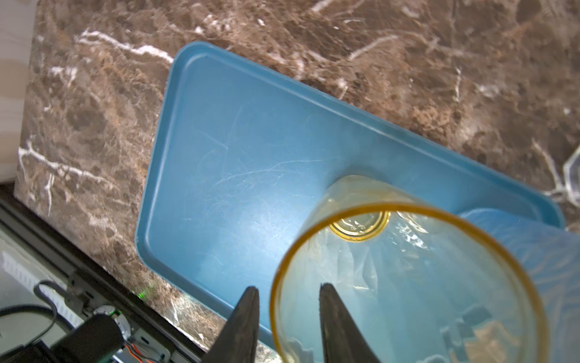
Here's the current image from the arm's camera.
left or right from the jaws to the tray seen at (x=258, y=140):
Left
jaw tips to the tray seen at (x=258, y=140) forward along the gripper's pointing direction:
146 mm
